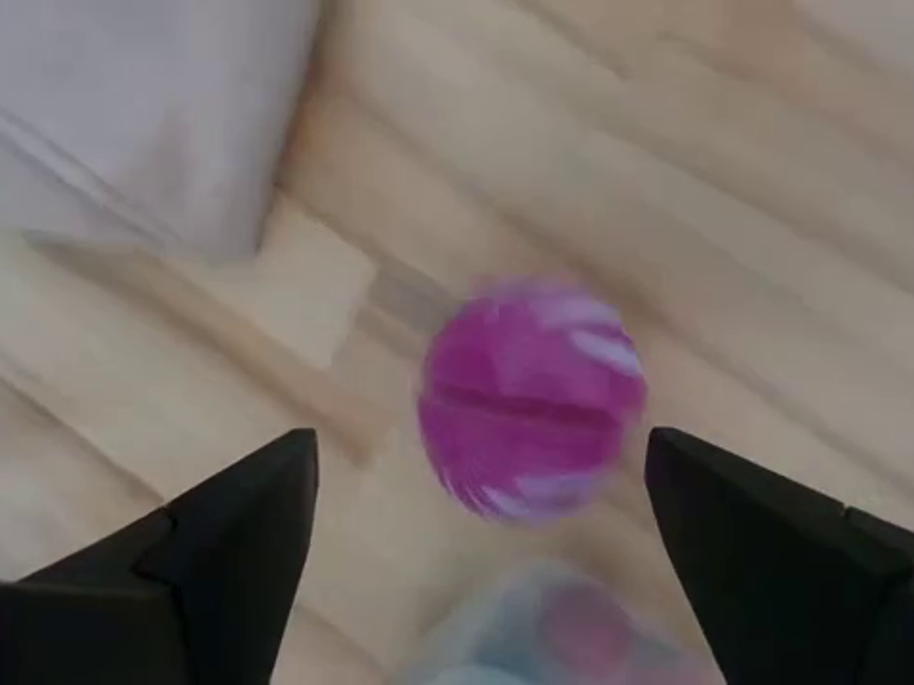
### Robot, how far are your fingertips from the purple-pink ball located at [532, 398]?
It measures 0.7 in.

